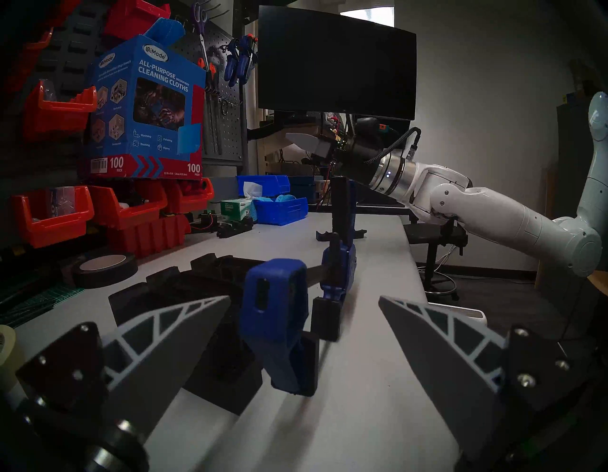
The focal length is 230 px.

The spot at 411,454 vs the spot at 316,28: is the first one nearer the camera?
yep

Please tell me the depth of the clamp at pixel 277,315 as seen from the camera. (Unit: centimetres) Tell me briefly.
Around 9.3 cm.

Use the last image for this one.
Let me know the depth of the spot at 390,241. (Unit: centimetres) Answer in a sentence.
It's about 54.3 cm away.

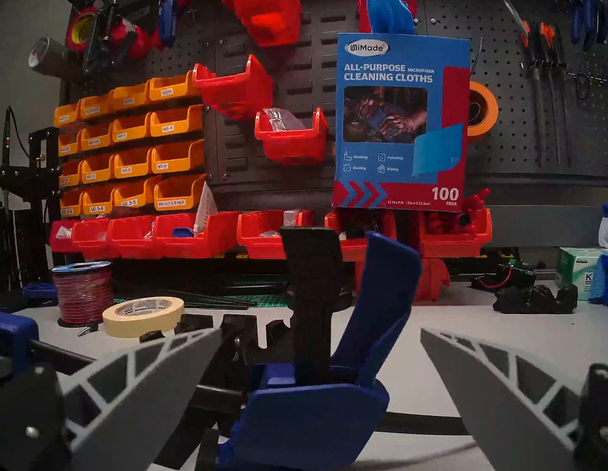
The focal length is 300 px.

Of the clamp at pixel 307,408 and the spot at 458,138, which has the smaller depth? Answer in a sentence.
That would be the clamp at pixel 307,408.

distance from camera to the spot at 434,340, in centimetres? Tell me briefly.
Roughly 9.2 cm from the viewpoint.

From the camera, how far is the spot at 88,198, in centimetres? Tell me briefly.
65.9 cm or so.

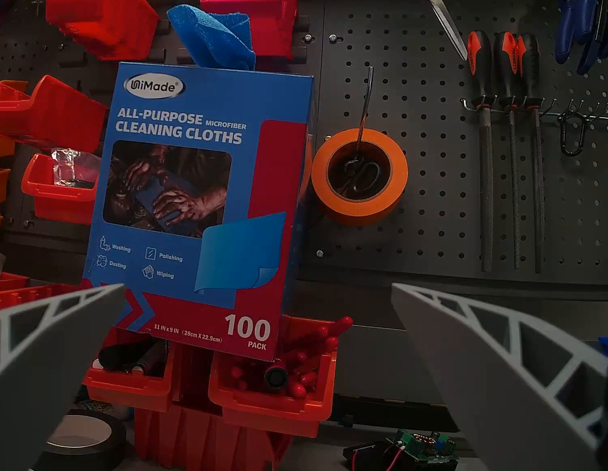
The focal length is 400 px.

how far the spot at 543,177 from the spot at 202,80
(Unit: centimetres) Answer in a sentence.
I'd say 43.1 cm.

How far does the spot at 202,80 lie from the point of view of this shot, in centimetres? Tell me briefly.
About 31.9 cm from the camera.

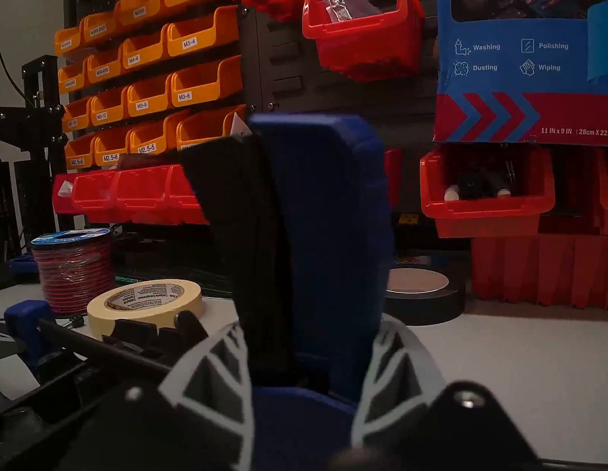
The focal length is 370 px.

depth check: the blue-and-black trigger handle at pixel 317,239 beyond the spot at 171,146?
nope

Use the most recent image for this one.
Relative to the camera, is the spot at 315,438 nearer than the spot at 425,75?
yep

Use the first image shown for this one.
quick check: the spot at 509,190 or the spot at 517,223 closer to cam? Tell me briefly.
The spot at 517,223, it seems.

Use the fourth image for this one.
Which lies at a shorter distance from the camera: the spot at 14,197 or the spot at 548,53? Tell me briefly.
The spot at 548,53, I think.

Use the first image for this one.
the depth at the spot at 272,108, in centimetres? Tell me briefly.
Depth: 73.1 cm.

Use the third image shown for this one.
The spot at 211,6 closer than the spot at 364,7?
yep

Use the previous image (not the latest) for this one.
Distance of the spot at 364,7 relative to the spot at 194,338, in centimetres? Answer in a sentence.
I get 49.3 cm.

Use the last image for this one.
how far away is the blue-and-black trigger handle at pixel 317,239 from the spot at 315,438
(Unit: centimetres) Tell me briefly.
About 5.7 cm.

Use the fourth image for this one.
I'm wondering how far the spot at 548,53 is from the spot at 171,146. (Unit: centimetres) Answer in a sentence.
They're about 49.5 cm apart.

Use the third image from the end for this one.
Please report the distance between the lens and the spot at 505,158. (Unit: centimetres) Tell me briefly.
54.4 cm or so.

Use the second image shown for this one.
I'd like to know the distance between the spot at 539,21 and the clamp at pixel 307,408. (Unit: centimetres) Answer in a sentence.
It comes to 82.6 cm.

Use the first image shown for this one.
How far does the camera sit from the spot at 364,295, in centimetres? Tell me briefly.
Roughly 29.4 cm from the viewpoint.

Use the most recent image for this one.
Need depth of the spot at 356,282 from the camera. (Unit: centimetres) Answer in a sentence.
It's about 8.7 cm away.

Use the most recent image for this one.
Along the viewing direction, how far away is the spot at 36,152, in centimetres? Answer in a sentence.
The camera is 62.4 cm from the spot at 36,152.

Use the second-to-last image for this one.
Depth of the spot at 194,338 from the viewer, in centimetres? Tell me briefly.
32.4 cm from the camera.

